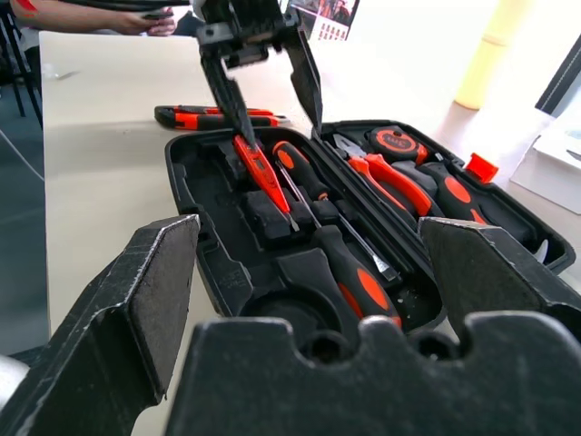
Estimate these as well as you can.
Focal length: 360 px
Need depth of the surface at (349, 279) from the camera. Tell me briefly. 9.1 in from the camera.
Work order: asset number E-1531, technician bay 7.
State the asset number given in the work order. The asset number is E-1531.
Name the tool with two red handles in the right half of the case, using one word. Pliers
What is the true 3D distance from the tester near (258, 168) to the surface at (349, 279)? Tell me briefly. Roughly 4.9 in in a straight line.
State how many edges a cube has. A cube has 12 edges.
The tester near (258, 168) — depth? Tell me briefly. The camera is 11.8 in from the tester near (258, 168).
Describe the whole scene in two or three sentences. A black case holding red and black hand tools lies on a pale tabletop, with the dark jaws of a gripper in the foreground. Another gripper reaches in from the top and is at a red tool in the case. A person's arm and hands are partly visible in the background at the upper left.
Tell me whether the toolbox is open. Yes, it is open.
